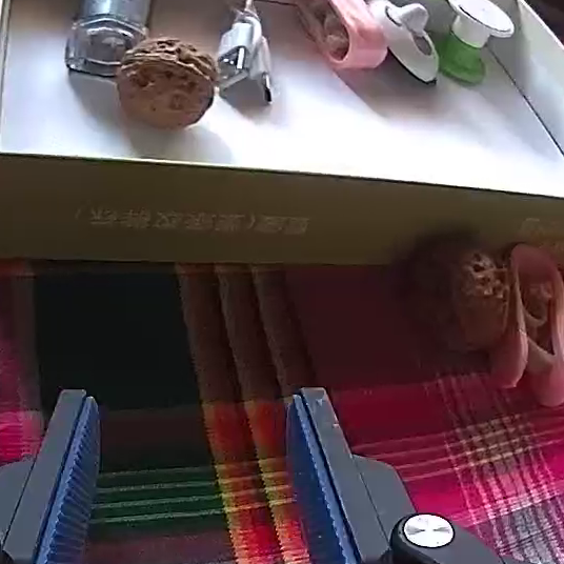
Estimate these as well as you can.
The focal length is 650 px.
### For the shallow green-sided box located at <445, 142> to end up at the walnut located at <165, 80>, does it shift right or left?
left

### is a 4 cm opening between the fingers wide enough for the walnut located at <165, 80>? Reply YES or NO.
YES

